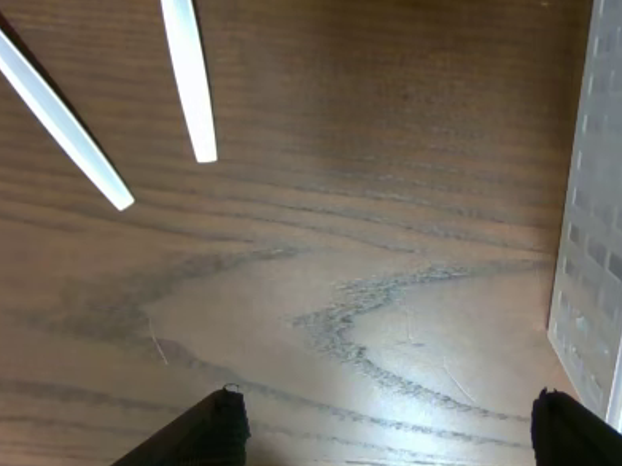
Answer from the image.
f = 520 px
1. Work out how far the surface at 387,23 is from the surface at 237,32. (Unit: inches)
About 2.2 inches.
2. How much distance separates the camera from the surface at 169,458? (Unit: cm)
About 7.1 centimetres.
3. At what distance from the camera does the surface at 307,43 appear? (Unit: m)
About 0.193 metres.
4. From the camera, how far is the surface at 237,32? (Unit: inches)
About 7.7 inches.
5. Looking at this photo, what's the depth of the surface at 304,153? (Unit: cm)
About 20.2 centimetres.
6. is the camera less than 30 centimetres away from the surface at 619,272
Yes.
